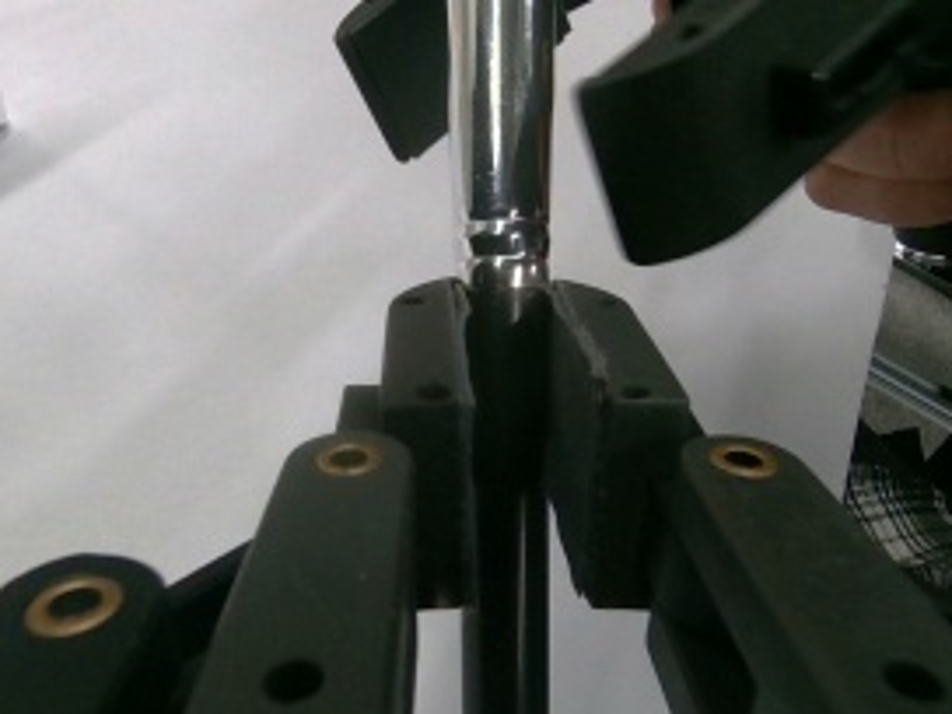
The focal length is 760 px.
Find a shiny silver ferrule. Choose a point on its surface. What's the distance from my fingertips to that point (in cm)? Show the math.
Where the fingertips would meet: at (492, 387), depth: about 10.8 cm
Shiny silver ferrule: at (502, 197), depth: about 9.3 cm
Forward = object depth - fingertip depth = 9.3 - 10.8 = -1.5 cm
Right of the fingertips: about 0.1 cm
Down from the fingertips: about -2.3 cm
Distance = sqrt(forward^2 + right^2 + down^2) = sqrt((-1.5)^2 + 0.1^2 + (-2.3)^2) = 2.7 cm
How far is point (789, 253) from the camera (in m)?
0.316
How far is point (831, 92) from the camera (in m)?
0.084
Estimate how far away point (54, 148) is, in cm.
23.9
